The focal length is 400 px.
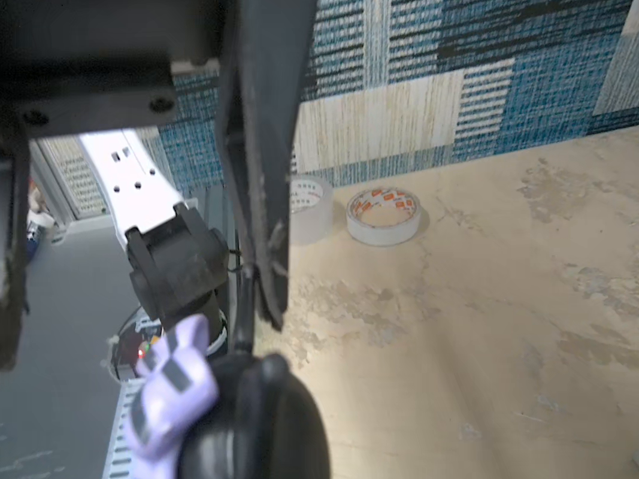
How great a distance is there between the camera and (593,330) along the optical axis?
1.380 feet

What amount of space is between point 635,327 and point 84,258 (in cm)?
64.3

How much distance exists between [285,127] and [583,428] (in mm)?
368

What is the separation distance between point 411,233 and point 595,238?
0.611ft

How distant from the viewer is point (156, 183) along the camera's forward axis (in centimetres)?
34.1

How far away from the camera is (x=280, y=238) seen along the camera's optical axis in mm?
91

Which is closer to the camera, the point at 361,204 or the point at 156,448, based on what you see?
the point at 156,448

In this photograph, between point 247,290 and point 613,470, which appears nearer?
point 247,290

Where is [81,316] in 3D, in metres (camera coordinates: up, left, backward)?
(-0.092, 0.304, -0.464)

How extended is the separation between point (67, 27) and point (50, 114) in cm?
3.0

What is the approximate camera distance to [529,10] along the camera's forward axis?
63.5 cm

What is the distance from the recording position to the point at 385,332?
42.9 cm

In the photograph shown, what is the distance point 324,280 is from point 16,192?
404 millimetres

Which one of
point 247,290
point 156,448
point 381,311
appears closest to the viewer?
point 156,448

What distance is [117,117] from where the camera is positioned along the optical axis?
0.125 m

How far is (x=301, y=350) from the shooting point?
0.416m

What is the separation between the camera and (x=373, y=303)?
1.510 ft

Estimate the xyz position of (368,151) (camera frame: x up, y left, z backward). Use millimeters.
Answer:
(133, -72, -705)

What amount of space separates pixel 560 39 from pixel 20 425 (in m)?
0.829

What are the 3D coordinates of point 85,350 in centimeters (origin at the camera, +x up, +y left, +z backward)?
(-12.1, 27.3, -42.2)

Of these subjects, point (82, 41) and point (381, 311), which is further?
point (381, 311)

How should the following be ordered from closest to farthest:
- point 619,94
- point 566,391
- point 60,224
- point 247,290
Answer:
point 247,290
point 566,391
point 60,224
point 619,94

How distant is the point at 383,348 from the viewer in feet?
1.357
